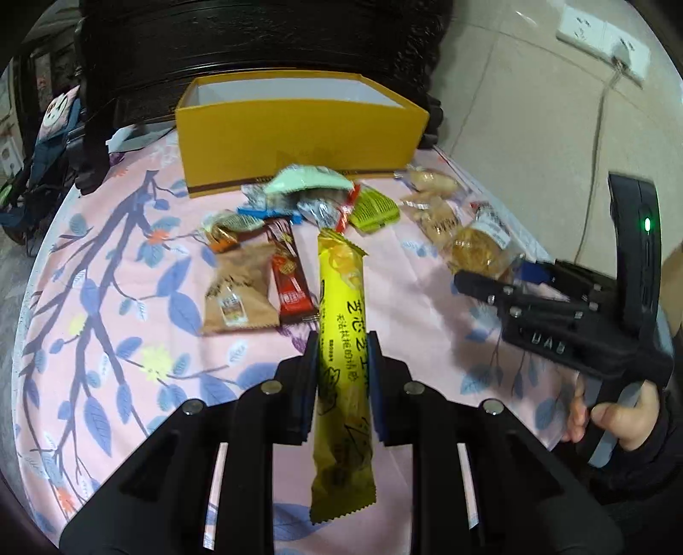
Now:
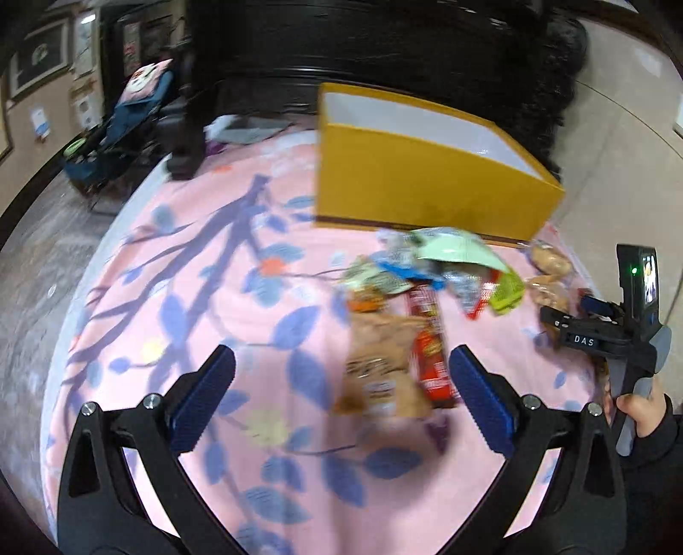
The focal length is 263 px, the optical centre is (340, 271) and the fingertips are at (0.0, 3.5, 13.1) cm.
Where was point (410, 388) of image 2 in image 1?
[256, 298]
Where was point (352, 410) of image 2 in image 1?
[214, 329]
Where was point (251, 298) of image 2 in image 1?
[141, 264]
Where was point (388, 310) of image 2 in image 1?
[247, 246]
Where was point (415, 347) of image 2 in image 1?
[271, 269]
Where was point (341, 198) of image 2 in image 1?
[203, 167]
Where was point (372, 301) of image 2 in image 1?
[225, 239]
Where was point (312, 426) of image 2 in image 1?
[188, 352]
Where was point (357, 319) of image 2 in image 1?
[220, 259]
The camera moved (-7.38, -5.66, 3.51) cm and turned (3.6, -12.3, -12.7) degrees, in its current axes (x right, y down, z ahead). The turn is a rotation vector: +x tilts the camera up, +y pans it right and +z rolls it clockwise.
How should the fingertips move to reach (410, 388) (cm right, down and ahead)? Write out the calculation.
Match in image 1: (256, 298)
Lens distortion: too large to triangulate
Depth: about 16.2 cm
Right of the camera: about 4.8 cm
Down from the camera: about 8.0 cm
Offset = (right, down, depth) - fingertips = (4.8, 8.0, 16.2) - (0.0, 3.5, 13.1) = (4.8, 4.5, 3.1) cm
Between the fingers? no
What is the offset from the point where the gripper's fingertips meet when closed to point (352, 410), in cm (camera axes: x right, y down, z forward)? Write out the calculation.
Match in image 1: (214, 329)
Lens distortion: too large to triangulate
Depth: about 16.2 cm
Right of the camera: about 0.8 cm
Down from the camera: about 9.5 cm
Offset = (right, down, depth) - fingertips = (0.8, 9.5, 16.2) - (0.0, 3.5, 13.1) = (0.8, 6.0, 3.1) cm
Between the fingers? no
